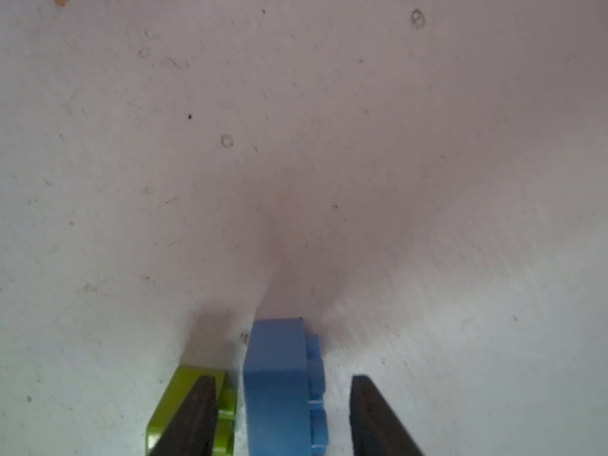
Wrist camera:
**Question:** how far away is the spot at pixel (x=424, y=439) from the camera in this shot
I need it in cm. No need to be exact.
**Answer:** 15 centimeters

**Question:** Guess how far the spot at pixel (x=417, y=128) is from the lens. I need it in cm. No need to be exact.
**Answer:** 12 centimeters

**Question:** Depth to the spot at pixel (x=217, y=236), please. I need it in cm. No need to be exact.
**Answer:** 13 centimeters

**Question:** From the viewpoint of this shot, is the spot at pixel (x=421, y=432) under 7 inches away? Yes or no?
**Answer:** yes

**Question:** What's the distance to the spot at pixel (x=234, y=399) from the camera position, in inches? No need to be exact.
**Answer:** 5 inches

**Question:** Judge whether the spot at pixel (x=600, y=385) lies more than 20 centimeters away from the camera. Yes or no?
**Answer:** no

